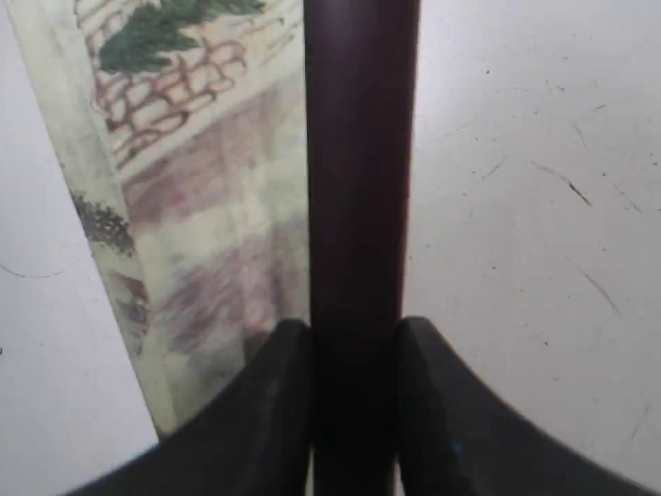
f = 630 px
### Let me know the depth of the dark maroon outer rib located at (357, 171). [m]
0.093 meters

### What's farther from the viewpoint: point (70, 468) or point (507, 425)?
Point (70, 468)

### Can you see whether point (425, 261) or point (611, 112) is farther from the camera?
Point (425, 261)

### From the camera, how far is point (445, 192), in m?
0.226 meters

### In three-dimensional space, how far apart are point (445, 192) and the dark maroon outer rib located at (357, 171), in m?
0.138 meters

